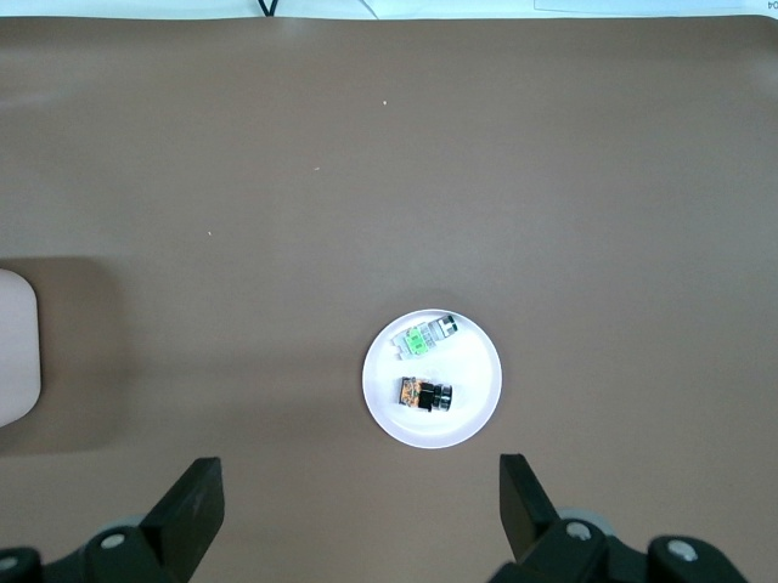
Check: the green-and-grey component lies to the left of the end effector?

no

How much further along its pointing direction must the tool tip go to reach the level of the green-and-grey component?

That'd be 17.3 inches.

